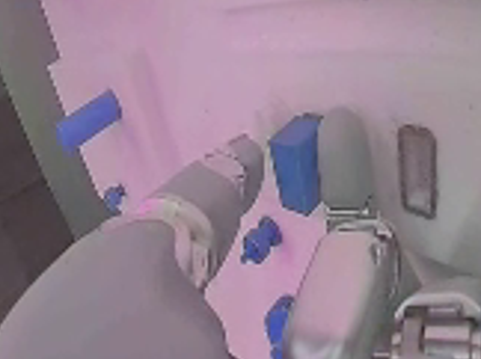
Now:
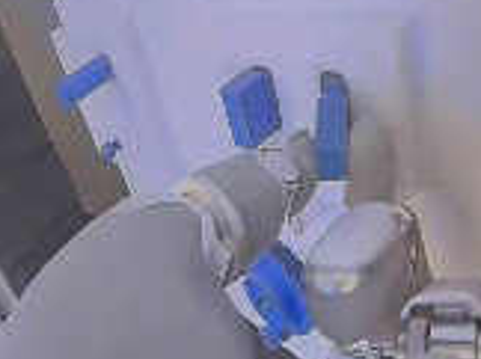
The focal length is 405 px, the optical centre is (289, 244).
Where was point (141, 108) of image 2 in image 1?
[152, 154]
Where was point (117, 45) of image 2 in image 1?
[126, 83]
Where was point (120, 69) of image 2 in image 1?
[129, 110]
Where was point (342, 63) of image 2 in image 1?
[433, 117]
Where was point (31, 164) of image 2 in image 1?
[23, 203]
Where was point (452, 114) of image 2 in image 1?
out of view
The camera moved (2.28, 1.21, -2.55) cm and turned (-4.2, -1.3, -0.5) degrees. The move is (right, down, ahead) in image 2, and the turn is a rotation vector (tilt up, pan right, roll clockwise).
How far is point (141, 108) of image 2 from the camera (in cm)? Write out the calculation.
Match in image 1: (152, 154)
Lens distortion: too large to triangulate
Depth by eye ≈ 24.6 cm
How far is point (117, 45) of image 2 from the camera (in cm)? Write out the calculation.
Match in image 1: (126, 83)
Lens distortion: too large to triangulate
Depth by eye ≈ 22.4 cm
